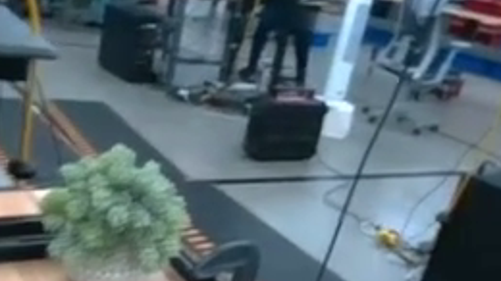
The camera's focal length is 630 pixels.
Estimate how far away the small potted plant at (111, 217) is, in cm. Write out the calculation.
Real size ≈ 13.8 cm
Endpoints: (51, 255), (171, 181)
Size in pixels = √((171 - 51)² + (255 - 181)²) = 141 px
Depth = focal length × real size / size in pixels = 630 × 13.8 / 141 = 61.7 cm
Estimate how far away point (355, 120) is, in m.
4.852
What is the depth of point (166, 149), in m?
3.568
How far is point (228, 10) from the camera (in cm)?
449.6
